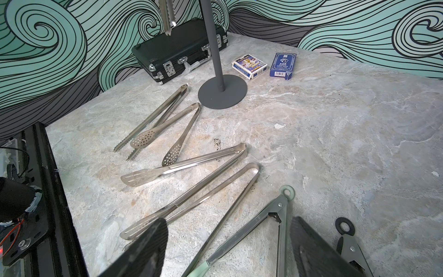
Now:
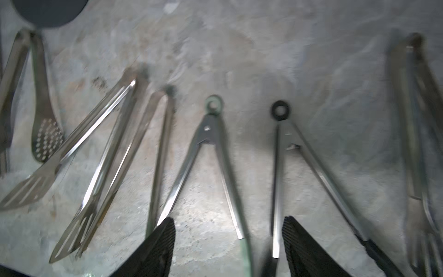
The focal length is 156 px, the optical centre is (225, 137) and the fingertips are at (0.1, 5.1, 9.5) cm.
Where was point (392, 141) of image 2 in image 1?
out of view
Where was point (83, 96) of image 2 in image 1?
[202, 143]
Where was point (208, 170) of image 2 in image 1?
[264, 242]
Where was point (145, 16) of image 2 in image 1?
[261, 124]
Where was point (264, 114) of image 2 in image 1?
[328, 222]
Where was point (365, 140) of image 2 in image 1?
out of view
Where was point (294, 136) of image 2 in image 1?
[359, 257]
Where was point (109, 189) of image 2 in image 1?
[183, 209]
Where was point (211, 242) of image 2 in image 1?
out of view
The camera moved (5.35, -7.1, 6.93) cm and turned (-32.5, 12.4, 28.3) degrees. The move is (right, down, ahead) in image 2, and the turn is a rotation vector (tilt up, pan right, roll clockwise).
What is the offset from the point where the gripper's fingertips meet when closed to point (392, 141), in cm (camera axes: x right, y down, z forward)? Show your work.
Match in image 1: out of view, so can't triangulate
Estimated depth ~ 18.4 cm
Right of the camera = (x - centre x) * depth / focal length = (392 - 225) * 18.4 / 156 = 19.7 cm
Down from the camera = (y - centre y) * depth / focal length = (141 - 137) * 18.4 / 156 = 0.5 cm
Offset = (right, down, depth) - fingertips = (19.7, 0.5, 18.4) - (0.1, 5.1, 9.5) = (19.6, -4.6, 8.9) cm
If I closed now, would that point be between the fingertips? no
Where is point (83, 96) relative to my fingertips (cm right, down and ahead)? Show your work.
Match in image 1: (202, 143)
Lens distortion: small
Corrected for the turn = (202, 143) rotated by (32.5, -12.4, -28.3) degrees = (143, 70)
Parallax in x = 143 - 83 = 60 px
Pixels from centre = 143 - 225 = -82 px
Depth = (focal length * move right - pixels from centre * move ahead) / parallax = (156 * 5.35 - (-82) * 6.93) / 60 = (834.6 - (-568.26)) / 60 = 1402.86 / 60 = 23.4 cm
Right of the camera ~ -21.5 cm
Down from the camera ~ -5.7 cm
Offset = (right, down, depth) - fingertips = (-21.5, -5.7, 23.4) - (0.1, 5.1, 9.5) = (-21.6, -10.8, 13.9) cm
If I closed now, would that point be between the fingertips? no
